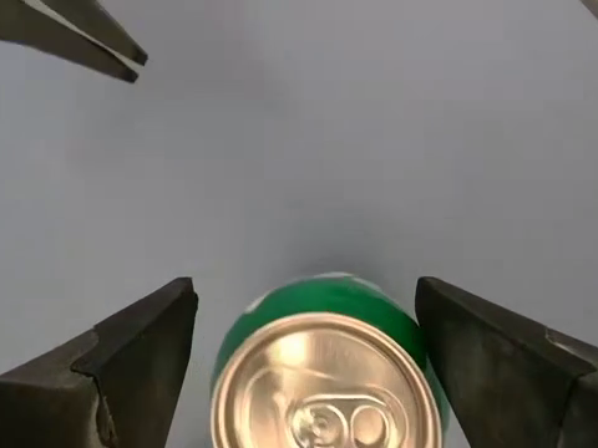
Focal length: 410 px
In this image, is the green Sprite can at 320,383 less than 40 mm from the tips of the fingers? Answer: yep
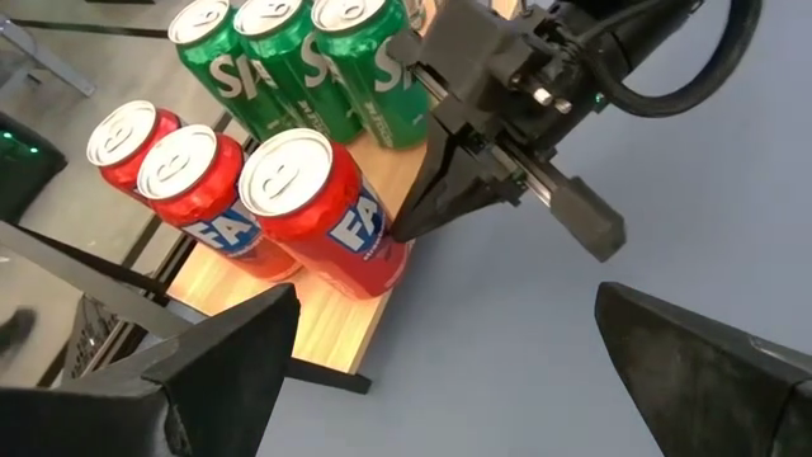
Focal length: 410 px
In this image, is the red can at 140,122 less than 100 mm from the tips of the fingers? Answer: nope
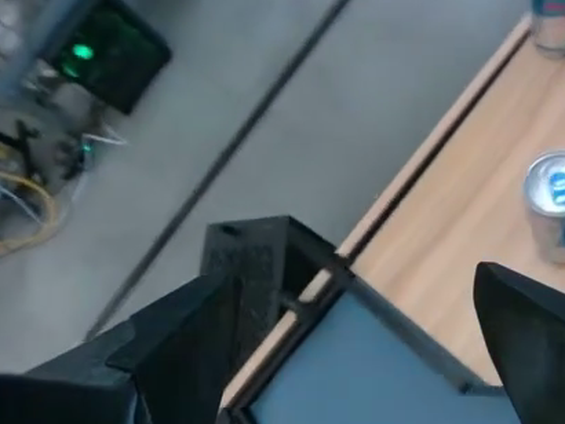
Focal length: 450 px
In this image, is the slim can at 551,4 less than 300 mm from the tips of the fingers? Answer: nope
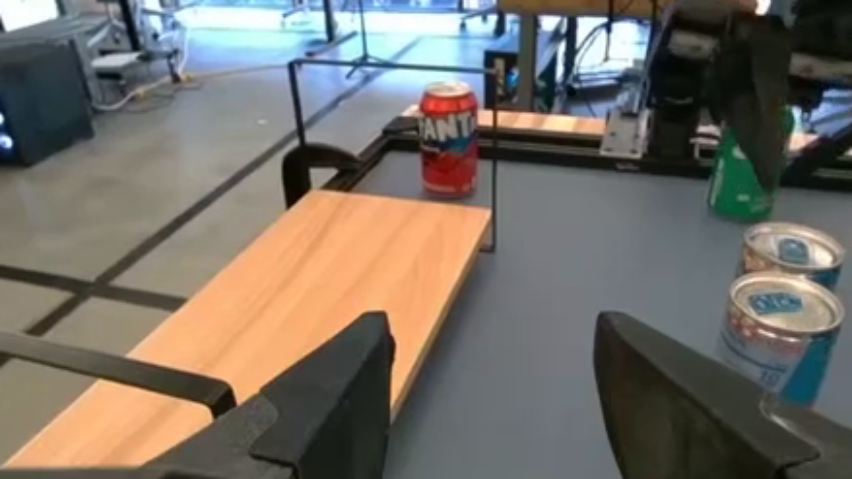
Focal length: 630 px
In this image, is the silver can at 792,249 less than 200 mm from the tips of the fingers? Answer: nope
